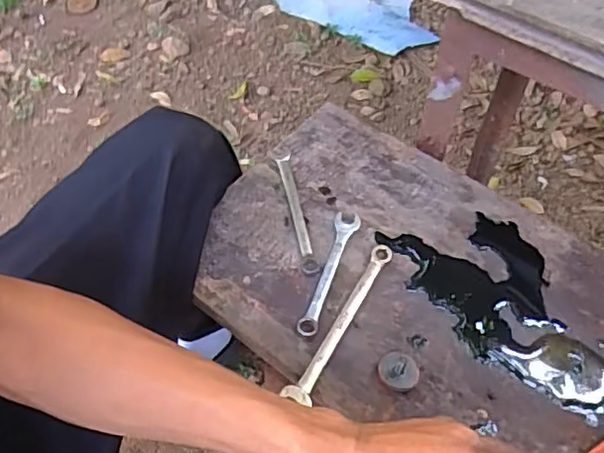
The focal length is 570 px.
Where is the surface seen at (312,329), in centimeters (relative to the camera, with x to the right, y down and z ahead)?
(1.0, 9.1, 50.9)

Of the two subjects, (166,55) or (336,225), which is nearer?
(336,225)

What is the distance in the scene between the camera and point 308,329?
509 mm

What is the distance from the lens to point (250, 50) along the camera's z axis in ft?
4.710

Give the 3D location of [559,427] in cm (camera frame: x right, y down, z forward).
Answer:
(20.8, 16.2, 46.6)

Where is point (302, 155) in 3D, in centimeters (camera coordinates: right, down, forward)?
(0.0, -8.0, 63.0)

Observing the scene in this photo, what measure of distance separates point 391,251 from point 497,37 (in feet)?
0.715

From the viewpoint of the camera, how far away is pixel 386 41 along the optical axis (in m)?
1.457

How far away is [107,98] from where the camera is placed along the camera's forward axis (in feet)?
4.201

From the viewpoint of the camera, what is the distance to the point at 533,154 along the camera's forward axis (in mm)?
1273

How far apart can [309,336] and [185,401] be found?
164 millimetres

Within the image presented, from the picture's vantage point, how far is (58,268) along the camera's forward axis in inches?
17.87

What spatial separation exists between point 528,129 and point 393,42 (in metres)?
0.406

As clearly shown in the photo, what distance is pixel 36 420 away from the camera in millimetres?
453

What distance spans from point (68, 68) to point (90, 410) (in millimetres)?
1147

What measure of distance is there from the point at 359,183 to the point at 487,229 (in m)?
0.139

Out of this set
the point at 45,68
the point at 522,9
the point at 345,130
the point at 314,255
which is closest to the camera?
the point at 522,9

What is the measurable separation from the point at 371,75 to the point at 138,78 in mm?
562

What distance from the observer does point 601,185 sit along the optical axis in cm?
121.4

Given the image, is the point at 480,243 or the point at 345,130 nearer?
the point at 480,243

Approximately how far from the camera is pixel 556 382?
19.13 inches

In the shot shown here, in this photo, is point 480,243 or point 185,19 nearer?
point 480,243

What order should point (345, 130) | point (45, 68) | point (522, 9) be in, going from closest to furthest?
1. point (522, 9)
2. point (345, 130)
3. point (45, 68)
